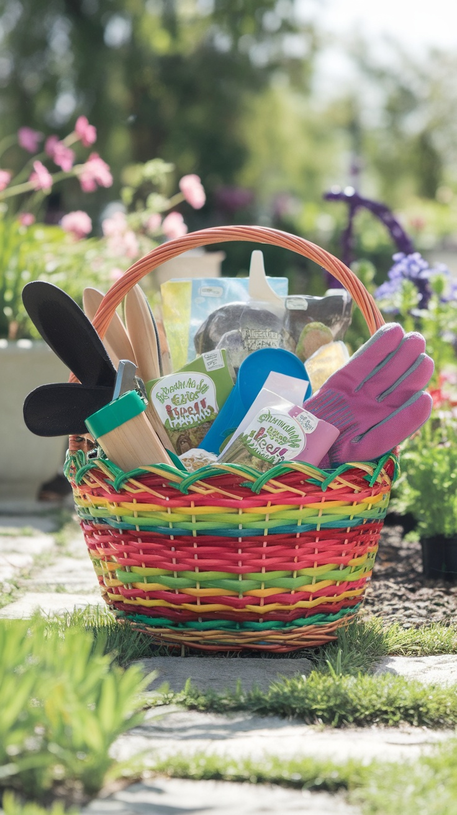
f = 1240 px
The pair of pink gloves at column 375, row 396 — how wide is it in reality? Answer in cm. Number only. 12
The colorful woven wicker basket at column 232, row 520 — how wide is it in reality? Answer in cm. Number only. 34
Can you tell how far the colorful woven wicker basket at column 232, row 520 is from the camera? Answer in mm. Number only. 1345
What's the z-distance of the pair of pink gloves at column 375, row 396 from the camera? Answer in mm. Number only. 1462
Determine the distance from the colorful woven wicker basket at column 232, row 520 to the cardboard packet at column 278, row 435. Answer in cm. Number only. 12
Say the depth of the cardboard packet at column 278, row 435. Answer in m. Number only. 1.40
